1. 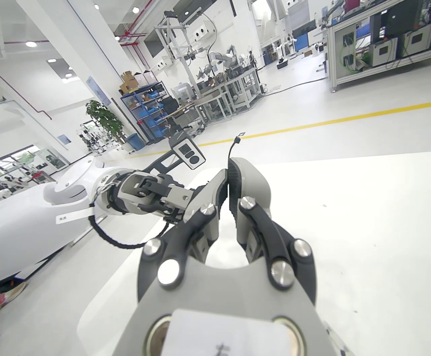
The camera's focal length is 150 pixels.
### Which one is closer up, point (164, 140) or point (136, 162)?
point (136, 162)

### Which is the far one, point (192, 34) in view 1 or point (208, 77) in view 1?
point (192, 34) in view 1

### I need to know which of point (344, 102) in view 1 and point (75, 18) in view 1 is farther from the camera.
point (75, 18) in view 1

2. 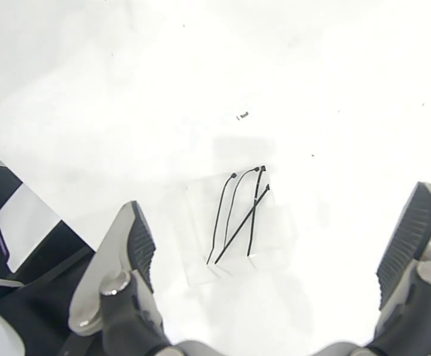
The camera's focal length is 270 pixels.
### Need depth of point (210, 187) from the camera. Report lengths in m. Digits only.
0.27

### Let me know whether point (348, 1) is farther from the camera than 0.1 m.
yes

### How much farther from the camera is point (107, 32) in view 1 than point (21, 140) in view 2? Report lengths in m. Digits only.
2.99

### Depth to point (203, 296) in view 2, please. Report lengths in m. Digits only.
0.27

